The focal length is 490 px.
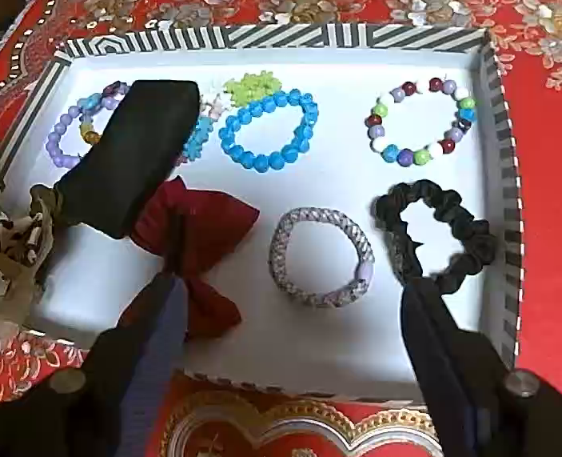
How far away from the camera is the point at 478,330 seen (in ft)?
0.750

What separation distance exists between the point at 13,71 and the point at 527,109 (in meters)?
0.449

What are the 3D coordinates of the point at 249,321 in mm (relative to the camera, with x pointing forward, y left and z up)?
(256, 17, -49)

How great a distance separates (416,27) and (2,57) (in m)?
0.410

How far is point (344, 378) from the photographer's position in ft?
0.765

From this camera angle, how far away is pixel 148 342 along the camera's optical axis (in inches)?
3.75

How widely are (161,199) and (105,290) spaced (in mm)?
65

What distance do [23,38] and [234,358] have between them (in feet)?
1.327

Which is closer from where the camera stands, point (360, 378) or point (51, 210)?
point (360, 378)

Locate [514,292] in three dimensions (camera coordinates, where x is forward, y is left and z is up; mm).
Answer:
(204, -105, -32)

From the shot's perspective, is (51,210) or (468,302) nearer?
(468,302)

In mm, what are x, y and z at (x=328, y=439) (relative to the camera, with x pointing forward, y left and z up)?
(222, -22, -103)

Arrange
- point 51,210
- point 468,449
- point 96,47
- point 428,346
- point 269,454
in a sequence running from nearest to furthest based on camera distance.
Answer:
point 468,449
point 428,346
point 269,454
point 51,210
point 96,47

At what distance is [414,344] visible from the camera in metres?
0.108

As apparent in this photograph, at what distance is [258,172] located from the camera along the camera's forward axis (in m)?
0.298

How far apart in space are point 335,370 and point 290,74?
0.667 feet

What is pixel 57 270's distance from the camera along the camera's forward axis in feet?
0.956

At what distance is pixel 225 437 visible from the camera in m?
0.231

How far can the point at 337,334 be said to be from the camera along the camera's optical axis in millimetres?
244

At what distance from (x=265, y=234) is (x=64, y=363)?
5.63 inches

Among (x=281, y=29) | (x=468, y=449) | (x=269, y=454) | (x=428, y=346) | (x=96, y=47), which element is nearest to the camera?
(x=468, y=449)

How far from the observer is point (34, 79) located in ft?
1.309
